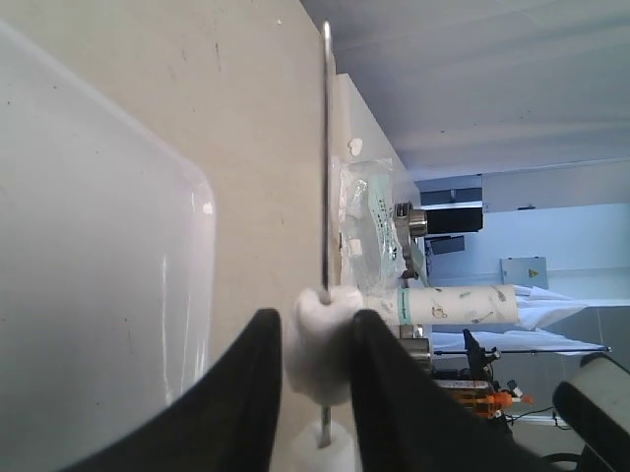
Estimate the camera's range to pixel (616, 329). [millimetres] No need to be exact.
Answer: 4088
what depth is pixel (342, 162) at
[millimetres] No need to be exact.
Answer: 711
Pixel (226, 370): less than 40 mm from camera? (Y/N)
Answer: N
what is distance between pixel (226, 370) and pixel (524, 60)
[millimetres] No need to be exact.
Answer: 1145
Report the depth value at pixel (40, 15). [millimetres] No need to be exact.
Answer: 225
